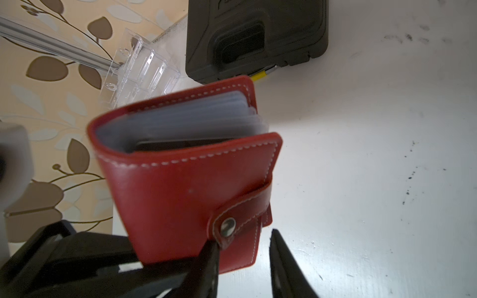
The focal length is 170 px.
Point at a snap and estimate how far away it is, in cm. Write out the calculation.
Position in the image: (227, 227)
Endpoints: (222, 235), (233, 218)
Span in the image = sqrt((233 - 222)^2 + (235 - 218)^2) = 20 px
Real span: about 1.0 cm
Depth = focal length * real span / span in the image = 170 * 1.0 / 20 = 8.5 cm
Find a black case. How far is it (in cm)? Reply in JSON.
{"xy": [258, 33], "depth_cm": 23.4}
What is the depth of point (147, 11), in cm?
43.1
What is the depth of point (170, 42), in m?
0.442
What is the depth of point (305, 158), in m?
0.240
